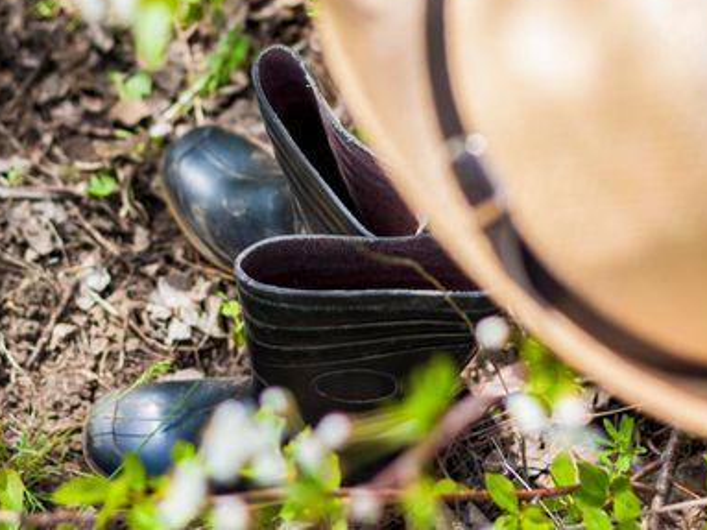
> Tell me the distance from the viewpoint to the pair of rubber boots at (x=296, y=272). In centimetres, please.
Close to 112.1 cm.
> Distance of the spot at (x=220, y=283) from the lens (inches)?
Maybe 53.2 in.
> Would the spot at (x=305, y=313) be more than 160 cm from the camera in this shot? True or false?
False.
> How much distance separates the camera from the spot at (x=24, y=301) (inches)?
52.1 in, roughly.
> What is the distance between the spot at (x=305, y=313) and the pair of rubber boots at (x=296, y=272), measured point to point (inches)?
Straight line: 2.3 in.
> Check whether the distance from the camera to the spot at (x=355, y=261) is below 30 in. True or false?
False.
